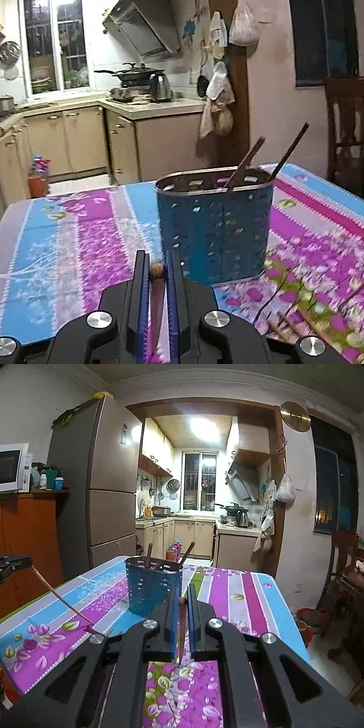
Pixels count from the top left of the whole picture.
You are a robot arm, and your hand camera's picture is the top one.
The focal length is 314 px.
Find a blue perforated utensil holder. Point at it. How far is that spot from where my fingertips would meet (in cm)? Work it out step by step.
Where the fingertips would meet: at (154, 257), depth ≈ 13.1 cm
Blue perforated utensil holder: at (215, 232), depth ≈ 37.4 cm
Forward = object depth - fingertip depth = 37.4 - 13.1 = 24.3 cm
Right of the fingertips ≈ 7.4 cm
Down from the fingertips ≈ 3.4 cm
Distance = √(forward² + right² + down²) = √(24.3² + 7.4² + 3.4²) = 25.6 cm
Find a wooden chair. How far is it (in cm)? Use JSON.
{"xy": [348, 130], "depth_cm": 183.6}
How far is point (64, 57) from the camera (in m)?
3.360
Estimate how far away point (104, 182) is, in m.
3.047
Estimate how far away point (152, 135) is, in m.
1.811
